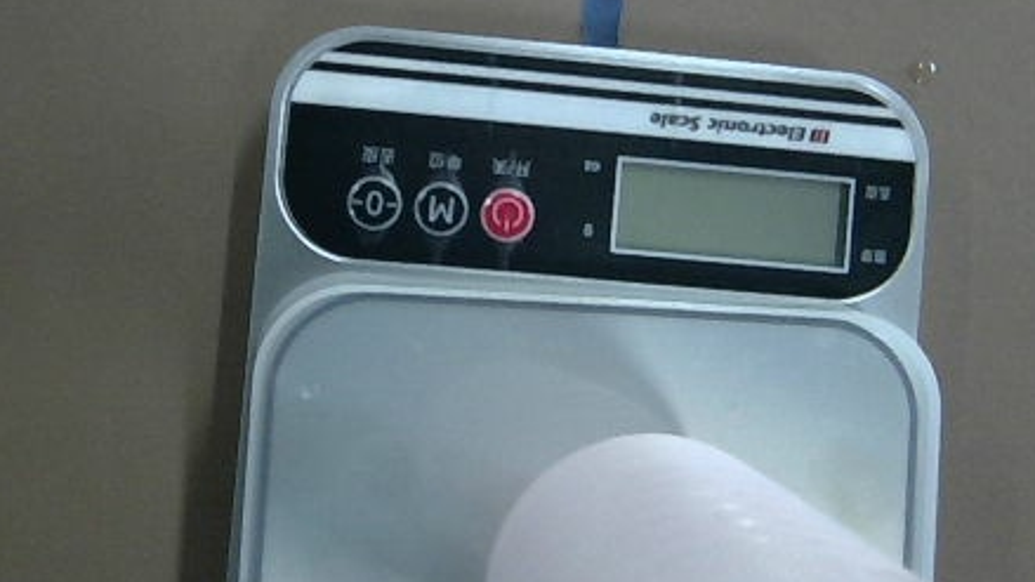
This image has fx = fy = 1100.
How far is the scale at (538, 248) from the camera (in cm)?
23.3
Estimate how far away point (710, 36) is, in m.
0.267
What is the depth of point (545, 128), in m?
0.242
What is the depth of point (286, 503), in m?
0.224
